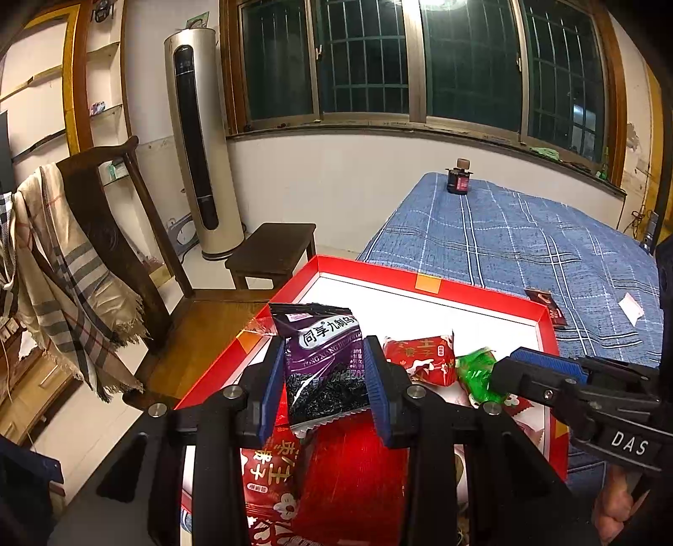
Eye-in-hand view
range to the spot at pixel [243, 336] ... 19.2 cm
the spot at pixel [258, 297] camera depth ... 69.7 cm
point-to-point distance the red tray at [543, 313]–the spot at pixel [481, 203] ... 36.0 cm
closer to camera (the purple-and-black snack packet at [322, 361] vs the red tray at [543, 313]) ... the purple-and-black snack packet
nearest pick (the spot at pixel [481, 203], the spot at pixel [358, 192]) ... the spot at pixel [481, 203]
